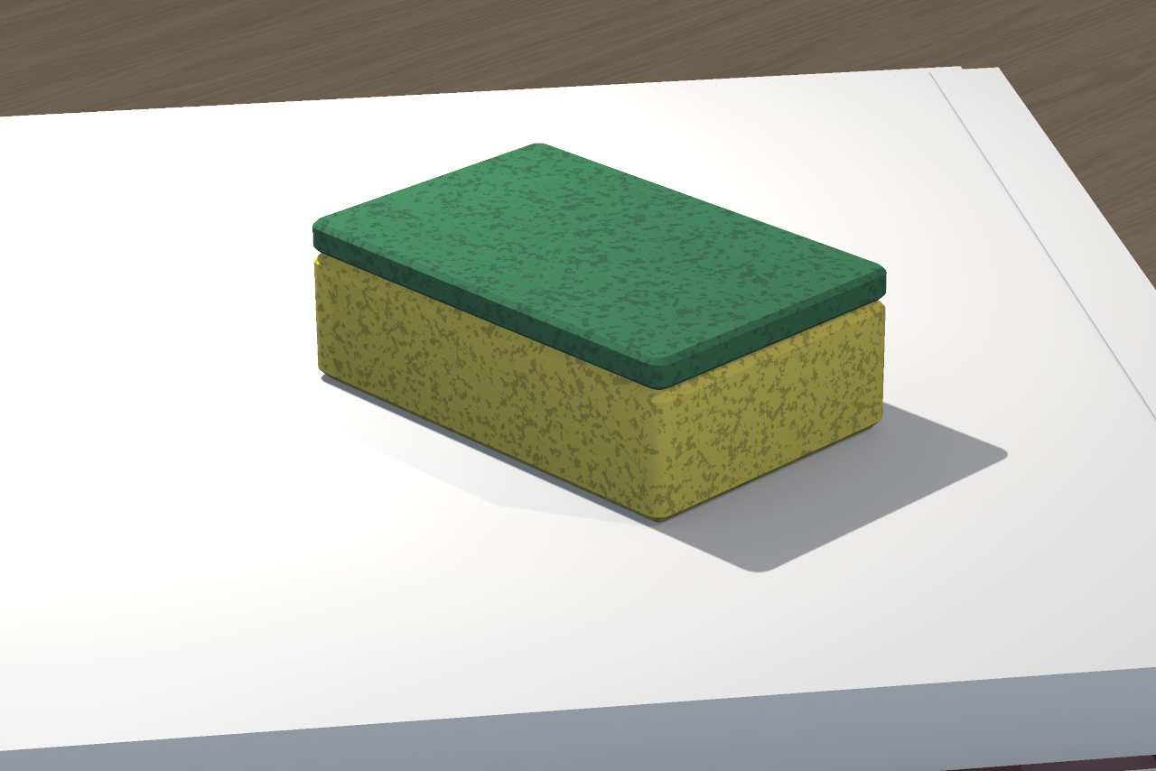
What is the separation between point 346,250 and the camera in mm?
680

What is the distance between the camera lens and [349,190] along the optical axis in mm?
787

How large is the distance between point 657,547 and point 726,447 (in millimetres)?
24

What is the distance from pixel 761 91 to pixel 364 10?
1.42m

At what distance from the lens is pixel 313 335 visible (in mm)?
717

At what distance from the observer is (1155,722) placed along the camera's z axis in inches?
23.55

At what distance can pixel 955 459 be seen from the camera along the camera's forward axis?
2.180 ft

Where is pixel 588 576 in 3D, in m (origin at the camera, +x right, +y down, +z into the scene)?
(0.002, 0.032, 0.624)

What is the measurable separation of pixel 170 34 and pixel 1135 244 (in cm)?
62.8

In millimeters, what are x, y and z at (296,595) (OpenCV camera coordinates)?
(-47, 35, 619)

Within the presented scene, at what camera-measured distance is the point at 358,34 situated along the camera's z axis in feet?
7.23

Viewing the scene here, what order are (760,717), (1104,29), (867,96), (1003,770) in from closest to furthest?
(760,717)
(1003,770)
(867,96)
(1104,29)

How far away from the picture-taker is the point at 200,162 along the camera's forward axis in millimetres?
802

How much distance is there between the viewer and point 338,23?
7.297 ft

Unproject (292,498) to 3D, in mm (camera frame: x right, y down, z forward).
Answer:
(-50, 20, 652)

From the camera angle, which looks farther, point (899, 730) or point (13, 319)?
point (13, 319)

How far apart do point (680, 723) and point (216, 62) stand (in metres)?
1.61

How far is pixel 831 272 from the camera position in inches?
26.05

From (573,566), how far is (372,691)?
53 millimetres

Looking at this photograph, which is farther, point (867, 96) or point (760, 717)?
point (867, 96)

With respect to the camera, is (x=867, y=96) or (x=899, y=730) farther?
(x=867, y=96)

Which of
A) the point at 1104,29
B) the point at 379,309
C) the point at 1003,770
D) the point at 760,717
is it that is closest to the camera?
the point at 760,717
